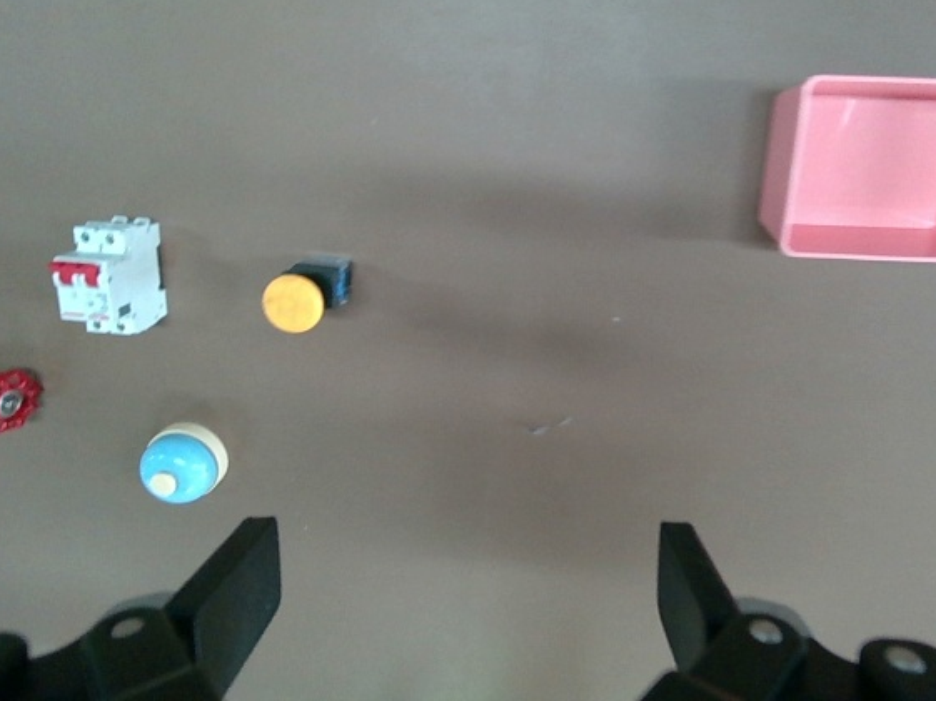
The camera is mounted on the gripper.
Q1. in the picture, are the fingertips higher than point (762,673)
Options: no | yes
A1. yes

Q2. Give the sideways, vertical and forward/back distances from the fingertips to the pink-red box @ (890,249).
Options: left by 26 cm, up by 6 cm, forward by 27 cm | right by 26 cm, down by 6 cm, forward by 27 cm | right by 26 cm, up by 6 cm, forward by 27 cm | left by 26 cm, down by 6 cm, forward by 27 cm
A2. right by 26 cm, up by 6 cm, forward by 27 cm

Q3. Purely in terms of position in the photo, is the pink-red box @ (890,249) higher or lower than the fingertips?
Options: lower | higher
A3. higher

